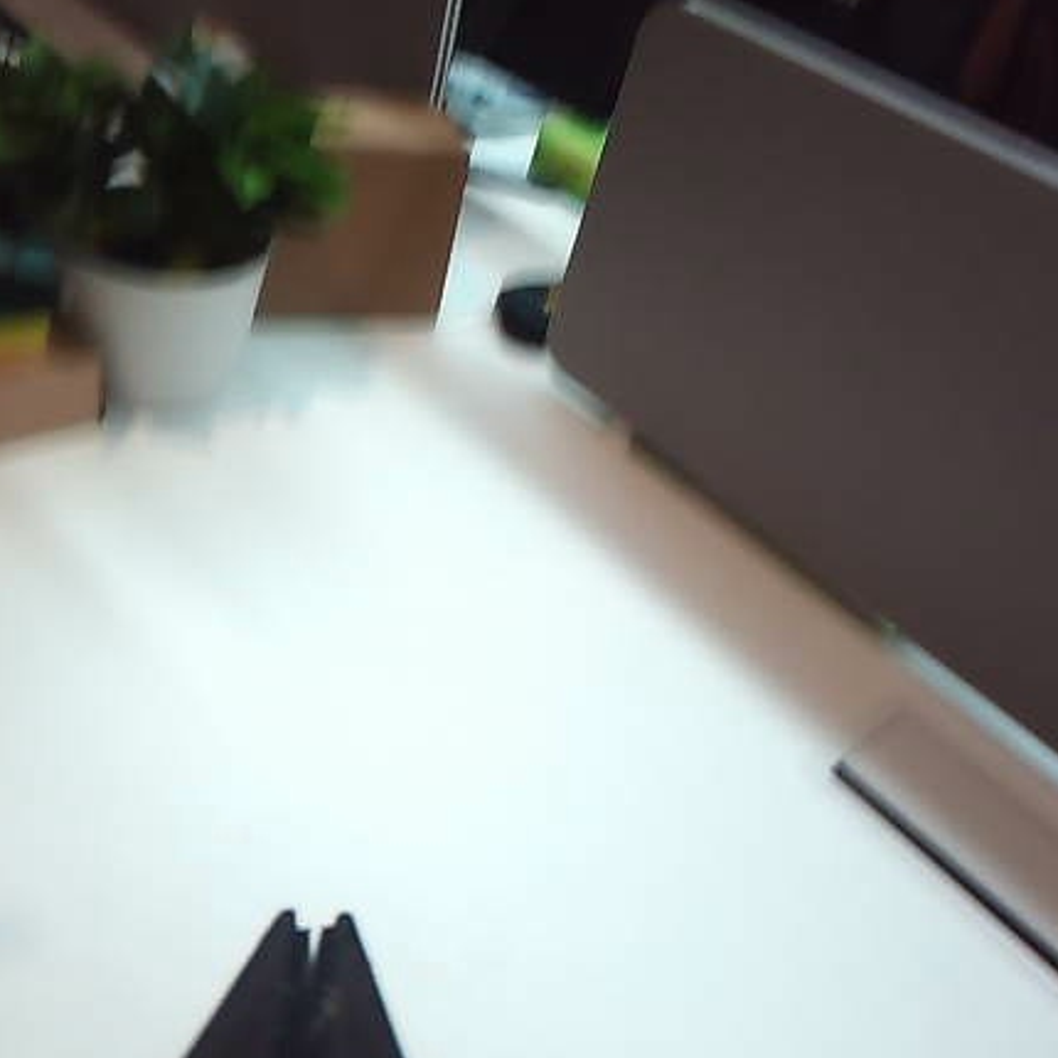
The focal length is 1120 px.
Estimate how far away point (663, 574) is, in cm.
82.1
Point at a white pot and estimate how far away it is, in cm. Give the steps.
Position in the image: (171, 330)
Endpoints: (82, 332), (250, 330)
Size in pixels = √((250 - 82)² + (332 - 330)²) = 168 px
True size ≈ 11.9 cm
Depth = focal length × true size / size in pixels = 1120 × 11.9 / 168 = 79.3 cm
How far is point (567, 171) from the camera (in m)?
1.263
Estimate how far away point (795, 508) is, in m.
0.811
